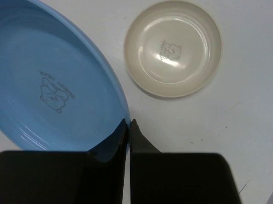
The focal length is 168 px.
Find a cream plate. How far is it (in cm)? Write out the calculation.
Position in the image: (172, 47)
Edges: (124, 49), (221, 49)
Span in pixels = 221 - 124 = 97 px
Real span ≈ 20.6 cm
Distance from the camera = focal length * real span / span in pixels = 168 * 20.6 / 97 = 35.7 cm
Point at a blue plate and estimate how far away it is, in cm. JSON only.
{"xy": [51, 94], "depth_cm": 18.1}
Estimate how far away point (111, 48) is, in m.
0.378
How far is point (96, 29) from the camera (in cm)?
38.1
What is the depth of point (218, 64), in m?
0.339
